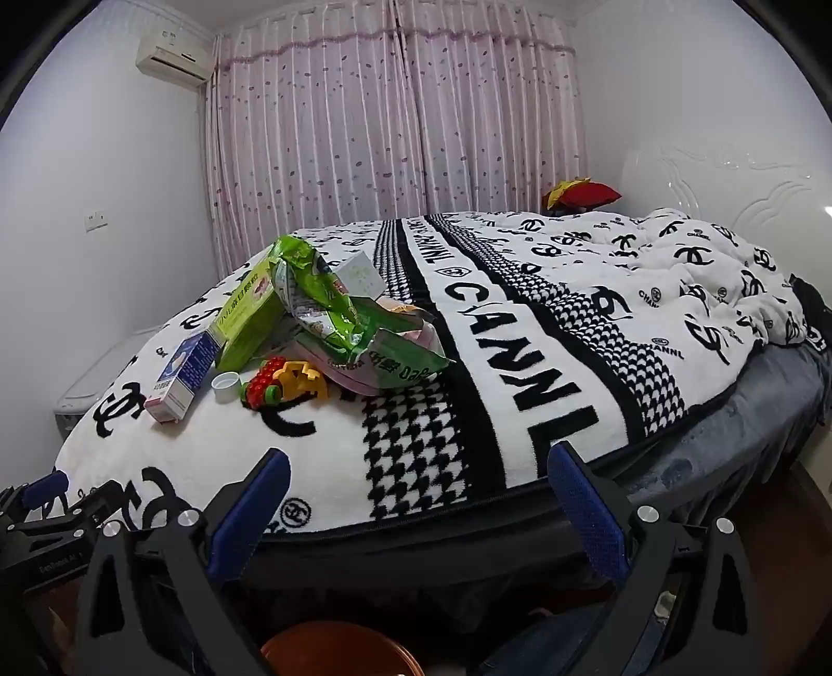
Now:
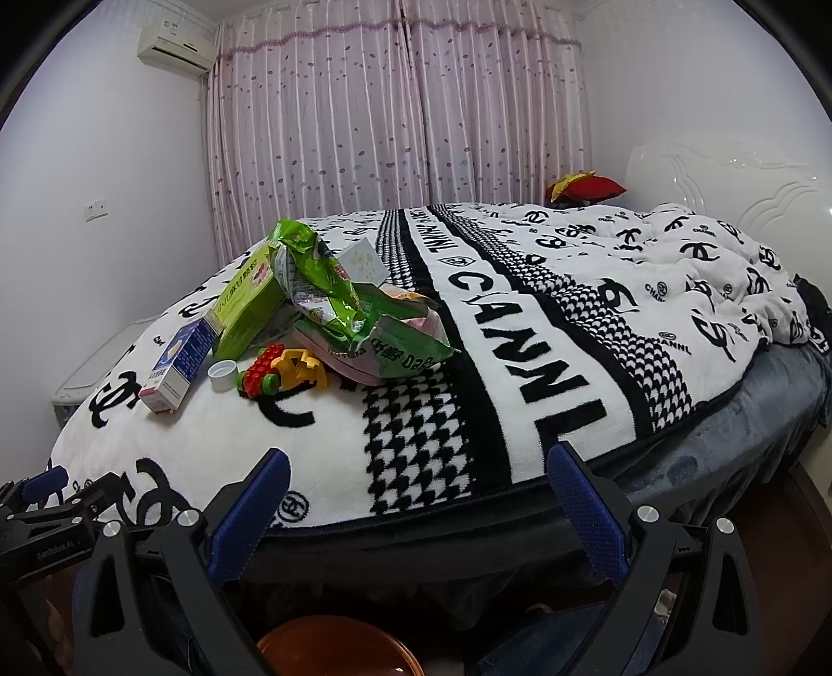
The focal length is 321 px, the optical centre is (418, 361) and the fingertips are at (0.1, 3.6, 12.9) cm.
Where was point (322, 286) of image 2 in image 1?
[321, 300]
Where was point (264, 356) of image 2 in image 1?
[266, 368]
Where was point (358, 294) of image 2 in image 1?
[356, 307]
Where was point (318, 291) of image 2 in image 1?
[317, 306]
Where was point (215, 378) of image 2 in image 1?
[218, 390]
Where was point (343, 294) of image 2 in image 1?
[341, 308]
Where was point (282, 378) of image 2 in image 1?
[284, 389]
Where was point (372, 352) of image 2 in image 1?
[370, 364]
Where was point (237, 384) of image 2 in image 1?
[241, 395]
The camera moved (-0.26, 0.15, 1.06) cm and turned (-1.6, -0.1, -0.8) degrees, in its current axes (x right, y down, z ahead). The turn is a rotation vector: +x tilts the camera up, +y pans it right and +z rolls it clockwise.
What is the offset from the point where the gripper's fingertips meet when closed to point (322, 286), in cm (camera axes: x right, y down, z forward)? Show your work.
Match in image 1: (321, 300)
Lens distortion: small
With the camera's turn undone = (321, 300) rotated by (1.6, 0.1, 0.8) degrees = (322, 289)
Shift in y = 289 − 286 = 3 px, too small to triangulate
Estimated depth ≈ 25.4 cm
Right of the camera ≈ -8.1 cm
Down from the camera ≈ -6.3 cm
Offset = (right, down, depth) − fingertips = (-8.1, -6.3, 25.4) − (0.1, 3.6, 12.9) = (-8.2, -9.9, 12.5) cm
Would the fingertips close on that exact spot? no
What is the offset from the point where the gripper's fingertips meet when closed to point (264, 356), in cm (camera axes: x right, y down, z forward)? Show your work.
Match in image 1: (266, 368)
Lens distortion: small
With the camera's turn undone = (266, 368) rotated by (1.6, 0.1, 0.8) degrees = (267, 357)
Shift in x = 267 − 264 = 3 px, too small to triangulate
Estimated depth ≈ 28.1 cm
Right of the camera ≈ -14.7 cm
Down from the camera ≈ -0.5 cm
Offset = (right, down, depth) − fingertips = (-14.7, -0.5, 28.1) − (0.1, 3.6, 12.9) = (-14.8, -4.1, 15.2) cm
Would the fingertips close on that exact spot? no
